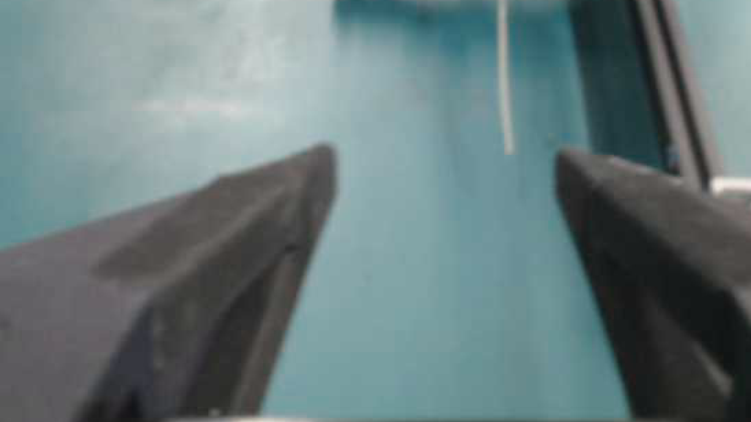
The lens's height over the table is 300 millimetres.
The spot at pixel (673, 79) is 29 millimetres above the table.
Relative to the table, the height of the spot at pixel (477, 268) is 0 millimetres.
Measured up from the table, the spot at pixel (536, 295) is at 0 millimetres.
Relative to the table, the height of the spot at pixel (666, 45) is 29 millimetres.
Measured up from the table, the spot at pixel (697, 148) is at 35 millimetres.
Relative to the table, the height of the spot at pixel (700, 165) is 35 millimetres.
